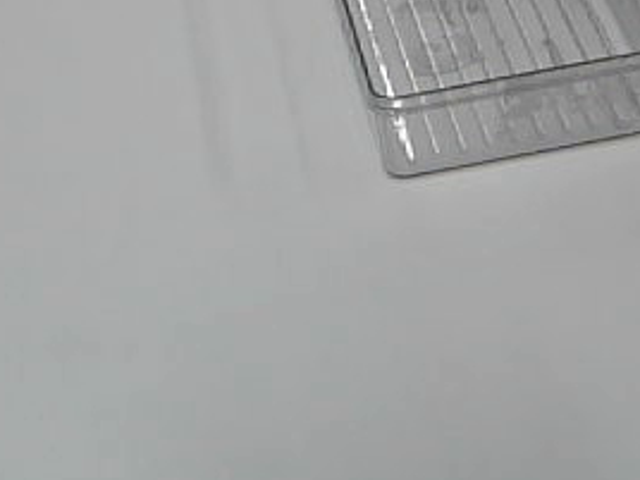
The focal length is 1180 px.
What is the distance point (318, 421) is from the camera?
0.405 meters

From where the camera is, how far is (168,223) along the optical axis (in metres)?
0.464

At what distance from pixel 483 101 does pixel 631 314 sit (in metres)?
0.097

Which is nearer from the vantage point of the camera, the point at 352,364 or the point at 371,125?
the point at 352,364

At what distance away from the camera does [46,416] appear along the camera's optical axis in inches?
16.28

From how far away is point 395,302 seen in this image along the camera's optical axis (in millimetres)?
434

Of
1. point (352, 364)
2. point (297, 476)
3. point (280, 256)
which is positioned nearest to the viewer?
point (297, 476)

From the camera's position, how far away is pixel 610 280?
1.423 ft

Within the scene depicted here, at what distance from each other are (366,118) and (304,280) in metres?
0.088

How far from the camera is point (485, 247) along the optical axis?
448 mm

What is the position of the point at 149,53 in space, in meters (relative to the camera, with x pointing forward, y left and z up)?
(0.527, 0.076, 0.084)

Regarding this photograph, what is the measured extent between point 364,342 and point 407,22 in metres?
0.173

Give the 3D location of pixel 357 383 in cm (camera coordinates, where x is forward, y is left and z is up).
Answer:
(41.3, -1.3, -5.0)

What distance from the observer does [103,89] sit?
1.688 feet

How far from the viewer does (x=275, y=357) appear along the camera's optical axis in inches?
16.64

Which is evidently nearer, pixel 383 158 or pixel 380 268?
pixel 380 268

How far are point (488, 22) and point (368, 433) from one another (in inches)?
8.40

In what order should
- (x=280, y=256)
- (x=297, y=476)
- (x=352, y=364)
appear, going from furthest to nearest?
(x=280, y=256) → (x=352, y=364) → (x=297, y=476)

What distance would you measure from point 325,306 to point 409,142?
0.256 ft

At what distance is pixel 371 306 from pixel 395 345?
19mm

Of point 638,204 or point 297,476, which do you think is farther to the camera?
point 638,204

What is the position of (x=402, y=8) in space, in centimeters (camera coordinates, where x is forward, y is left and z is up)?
(53.6, -3.8, 10.6)

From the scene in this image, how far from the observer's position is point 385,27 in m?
0.529
